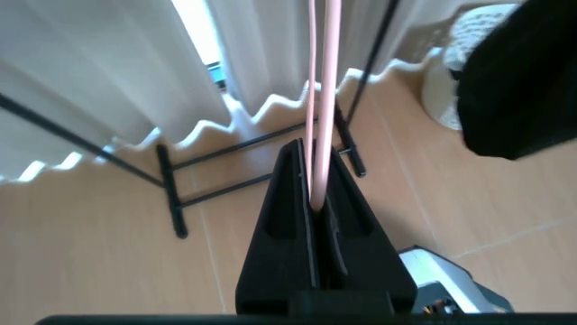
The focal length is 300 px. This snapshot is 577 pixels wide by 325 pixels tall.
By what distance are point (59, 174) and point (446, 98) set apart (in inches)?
62.66

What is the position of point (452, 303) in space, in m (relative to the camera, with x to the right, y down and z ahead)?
(0.479, 0.402, 0.836)

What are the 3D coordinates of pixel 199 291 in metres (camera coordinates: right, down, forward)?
(-0.318, 0.475, 1.093)

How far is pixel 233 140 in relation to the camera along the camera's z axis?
1.257 m

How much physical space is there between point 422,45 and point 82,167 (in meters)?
1.504

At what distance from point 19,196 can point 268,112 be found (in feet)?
3.629

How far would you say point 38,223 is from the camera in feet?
3.918

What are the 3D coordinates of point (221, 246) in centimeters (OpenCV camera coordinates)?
(-24.7, 31.9, 113.9)

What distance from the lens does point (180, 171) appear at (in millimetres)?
1228

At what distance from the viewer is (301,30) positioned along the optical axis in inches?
34.54

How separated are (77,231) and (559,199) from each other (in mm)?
1904

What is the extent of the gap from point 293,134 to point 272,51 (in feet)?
1.276

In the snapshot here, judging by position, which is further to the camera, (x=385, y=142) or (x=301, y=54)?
(x=385, y=142)

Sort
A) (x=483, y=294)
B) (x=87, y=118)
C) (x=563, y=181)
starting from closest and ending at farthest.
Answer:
1. (x=483, y=294)
2. (x=87, y=118)
3. (x=563, y=181)

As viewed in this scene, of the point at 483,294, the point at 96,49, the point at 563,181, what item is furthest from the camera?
the point at 563,181

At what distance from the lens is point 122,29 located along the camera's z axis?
70.0 cm

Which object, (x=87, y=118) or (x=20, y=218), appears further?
(x=20, y=218)

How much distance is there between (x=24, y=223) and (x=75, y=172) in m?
0.271

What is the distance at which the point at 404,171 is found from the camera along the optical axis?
3.891 feet

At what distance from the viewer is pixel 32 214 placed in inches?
47.51

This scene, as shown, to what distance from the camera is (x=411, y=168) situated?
3.903ft

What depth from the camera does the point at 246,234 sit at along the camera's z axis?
1.149m

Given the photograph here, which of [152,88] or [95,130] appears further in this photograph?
[95,130]
